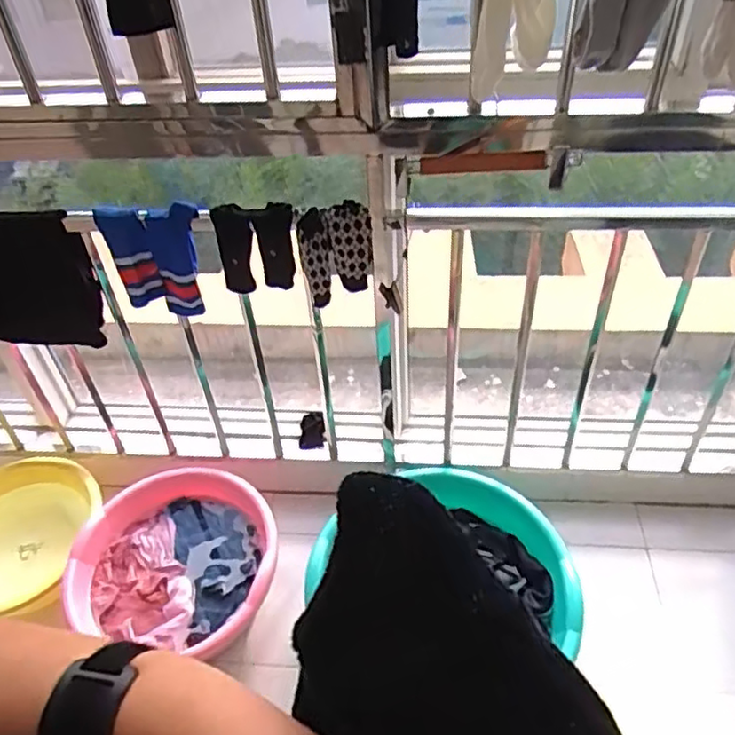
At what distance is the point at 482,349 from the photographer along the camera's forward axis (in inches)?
74.40

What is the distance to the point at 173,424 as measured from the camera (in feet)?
5.584

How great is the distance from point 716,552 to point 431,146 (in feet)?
3.902

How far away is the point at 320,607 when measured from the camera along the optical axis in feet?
0.781

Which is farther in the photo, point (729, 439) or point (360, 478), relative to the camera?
point (729, 439)

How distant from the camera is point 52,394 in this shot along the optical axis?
5.508ft

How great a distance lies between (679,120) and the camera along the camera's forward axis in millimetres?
897

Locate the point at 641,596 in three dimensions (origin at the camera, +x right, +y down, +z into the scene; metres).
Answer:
(0.577, 0.479, 1.410)

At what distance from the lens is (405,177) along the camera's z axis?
100.4 centimetres

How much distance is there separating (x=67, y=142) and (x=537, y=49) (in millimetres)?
719

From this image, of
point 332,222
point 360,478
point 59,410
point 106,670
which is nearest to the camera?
point 360,478

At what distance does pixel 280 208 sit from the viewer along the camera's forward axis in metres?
1.060

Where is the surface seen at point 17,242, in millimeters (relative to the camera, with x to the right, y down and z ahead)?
(-616, -221, 1116)

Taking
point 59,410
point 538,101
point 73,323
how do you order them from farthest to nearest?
1. point 59,410
2. point 73,323
3. point 538,101

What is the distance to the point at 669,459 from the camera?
1505 mm

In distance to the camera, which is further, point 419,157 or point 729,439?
point 729,439

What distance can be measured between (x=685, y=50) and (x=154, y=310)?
161.5 centimetres

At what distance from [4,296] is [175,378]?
79.6 centimetres

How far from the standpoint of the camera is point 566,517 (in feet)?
5.482

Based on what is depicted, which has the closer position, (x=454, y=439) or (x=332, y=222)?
(x=332, y=222)

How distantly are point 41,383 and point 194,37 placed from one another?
3.373 ft

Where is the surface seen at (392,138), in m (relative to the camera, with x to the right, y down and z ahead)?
(0.038, -0.351, 0.961)

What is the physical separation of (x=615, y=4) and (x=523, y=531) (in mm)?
998
